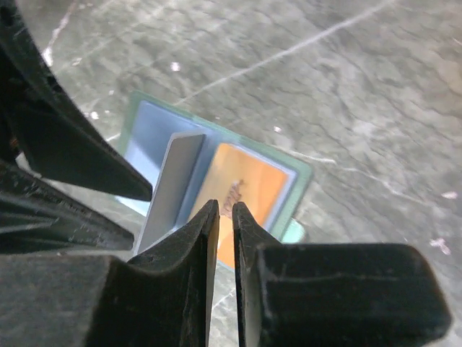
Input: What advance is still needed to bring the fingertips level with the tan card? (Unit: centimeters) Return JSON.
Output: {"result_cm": 5.6}
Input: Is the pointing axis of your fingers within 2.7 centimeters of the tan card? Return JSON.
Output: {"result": false}
